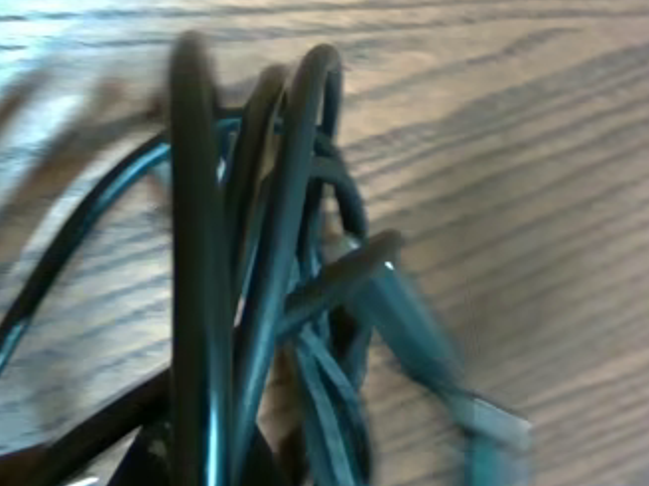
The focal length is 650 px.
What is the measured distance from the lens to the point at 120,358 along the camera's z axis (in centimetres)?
14.0

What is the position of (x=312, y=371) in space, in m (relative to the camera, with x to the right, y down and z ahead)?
(-0.004, 0.032, 0.166)

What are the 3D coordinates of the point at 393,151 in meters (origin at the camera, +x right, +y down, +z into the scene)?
(0.018, -0.024, 0.175)

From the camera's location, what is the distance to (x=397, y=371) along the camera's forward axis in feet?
0.63

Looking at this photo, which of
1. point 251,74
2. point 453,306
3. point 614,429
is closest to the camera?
point 251,74

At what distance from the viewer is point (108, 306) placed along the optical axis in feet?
0.44

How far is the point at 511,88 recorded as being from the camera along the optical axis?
0.20 meters

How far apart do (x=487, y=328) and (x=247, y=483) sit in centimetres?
15.3

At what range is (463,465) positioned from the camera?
218 millimetres

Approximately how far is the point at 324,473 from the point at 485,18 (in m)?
0.13

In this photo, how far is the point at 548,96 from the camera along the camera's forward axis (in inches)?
8.17

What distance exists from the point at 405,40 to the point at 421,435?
11.5cm

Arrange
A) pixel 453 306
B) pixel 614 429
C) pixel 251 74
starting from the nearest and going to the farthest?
pixel 251 74
pixel 453 306
pixel 614 429

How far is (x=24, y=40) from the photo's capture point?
0.11 meters

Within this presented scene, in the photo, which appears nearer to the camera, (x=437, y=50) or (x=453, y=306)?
(x=437, y=50)

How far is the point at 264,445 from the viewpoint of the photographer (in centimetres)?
8.0

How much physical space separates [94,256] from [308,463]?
84 millimetres

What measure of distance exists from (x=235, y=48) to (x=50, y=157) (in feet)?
0.16

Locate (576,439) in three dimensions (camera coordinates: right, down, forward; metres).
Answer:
(0.088, 0.070, 0.253)

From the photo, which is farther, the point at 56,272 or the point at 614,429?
the point at 614,429

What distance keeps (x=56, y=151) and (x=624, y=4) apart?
0.19 meters

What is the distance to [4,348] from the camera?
12.3 centimetres
